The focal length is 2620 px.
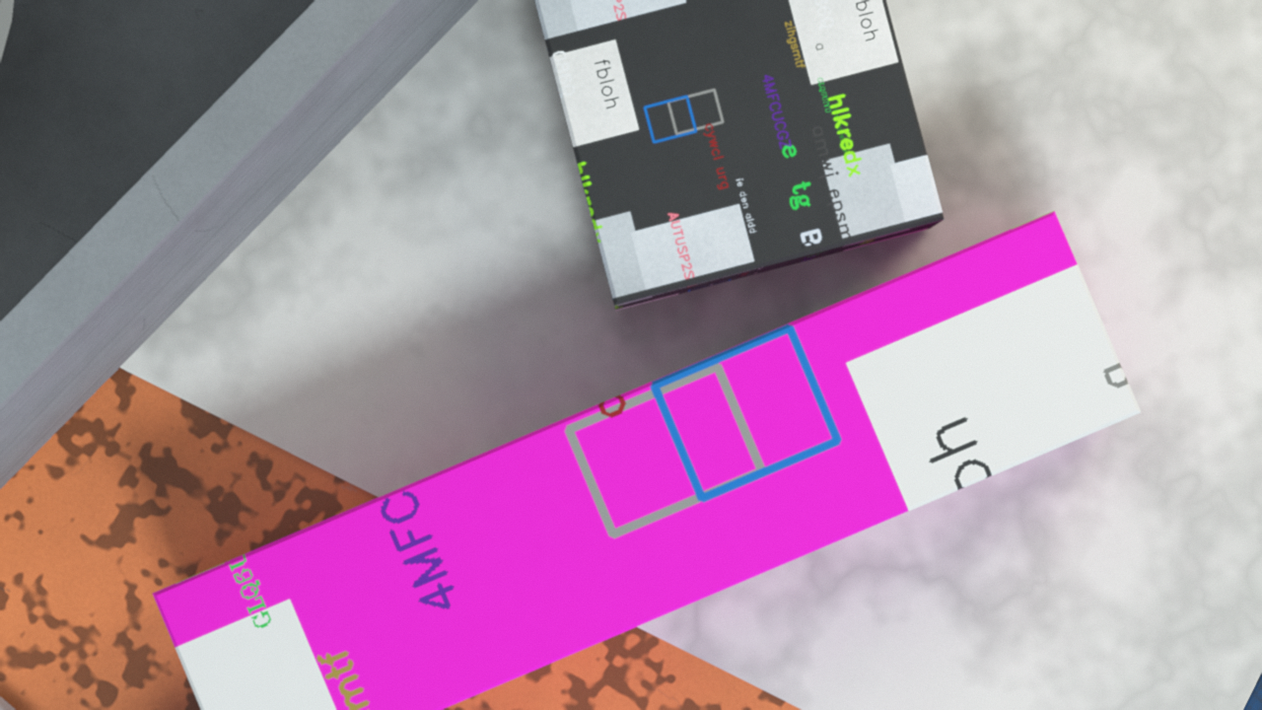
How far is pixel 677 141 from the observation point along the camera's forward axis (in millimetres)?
562

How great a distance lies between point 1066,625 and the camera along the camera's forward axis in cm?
58.7

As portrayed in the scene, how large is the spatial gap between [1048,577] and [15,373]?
23.1 centimetres

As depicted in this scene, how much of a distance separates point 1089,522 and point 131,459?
21.5cm

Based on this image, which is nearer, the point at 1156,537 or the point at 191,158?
the point at 191,158

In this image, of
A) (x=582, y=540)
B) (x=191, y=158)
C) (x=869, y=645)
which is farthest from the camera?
(x=869, y=645)

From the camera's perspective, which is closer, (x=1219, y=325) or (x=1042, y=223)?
(x=1042, y=223)

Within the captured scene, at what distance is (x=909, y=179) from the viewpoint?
0.56 metres

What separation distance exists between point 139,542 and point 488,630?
90mm

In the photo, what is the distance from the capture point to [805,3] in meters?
0.56

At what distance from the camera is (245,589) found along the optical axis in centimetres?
55.1

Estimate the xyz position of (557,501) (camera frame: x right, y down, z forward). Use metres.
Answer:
(-0.015, 0.031, 0.552)

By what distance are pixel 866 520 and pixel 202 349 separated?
15.5 cm

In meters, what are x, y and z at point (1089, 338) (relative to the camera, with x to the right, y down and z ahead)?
(0.097, -0.003, 0.553)

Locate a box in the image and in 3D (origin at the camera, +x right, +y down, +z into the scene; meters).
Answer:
(664,491), at (0.007, 0.029, 0.552)

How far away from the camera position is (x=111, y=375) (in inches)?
23.18

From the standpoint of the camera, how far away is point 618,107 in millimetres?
562

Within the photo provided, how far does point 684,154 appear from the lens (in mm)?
562
